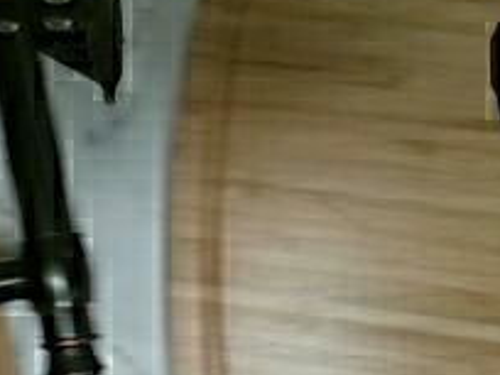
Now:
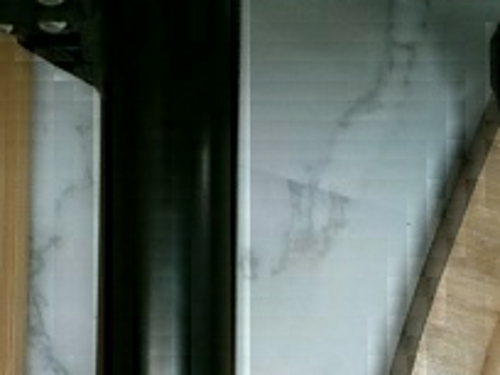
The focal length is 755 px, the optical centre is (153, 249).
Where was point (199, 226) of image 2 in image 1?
[37, 90]
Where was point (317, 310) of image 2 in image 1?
[133, 152]
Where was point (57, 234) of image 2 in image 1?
out of view
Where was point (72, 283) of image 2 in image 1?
[4, 163]
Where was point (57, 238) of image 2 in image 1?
out of view
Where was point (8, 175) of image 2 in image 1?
out of view
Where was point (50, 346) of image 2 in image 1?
out of view
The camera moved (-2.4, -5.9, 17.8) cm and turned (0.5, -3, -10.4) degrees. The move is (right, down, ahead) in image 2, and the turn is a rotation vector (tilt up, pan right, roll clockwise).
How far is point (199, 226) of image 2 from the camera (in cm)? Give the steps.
In image 1: (37, 90)
Lens distortion: small
Without the rotation = (37, 90) rotated by (-0.5, 3, 10.4) degrees = (107, 83)
Shift in y = 83 - 226 = -143 px
Pixels from centre = 83 - 249 = -166 px
Depth = (focal length · move down - pixels from centre · move ahead) / shift = (755 · (-5.9) - (-166) · 17.8) / (-143) = (-4454.5 - (-2954.8)) / (-143) = -1499.7 / (-143) = 10.5 cm
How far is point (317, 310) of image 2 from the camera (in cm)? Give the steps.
In image 1: (133, 152)
Lens distortion: small
Without the rotation = (133, 152) rotated by (-0.5, 3, 10.4) degrees = (190, 160)
Shift in y = 160 - 310 = -150 px
Pixels from centre = 160 - 249 = -89 px
Depth = (focal length · move down - pixels from centre · move ahead) / shift = (755 · (-5.9) - (-89) · 17.8) / (-150) = (-4454.5 - (-1584.2)) / (-150) = -2870.3 / (-150) = 19.1 cm
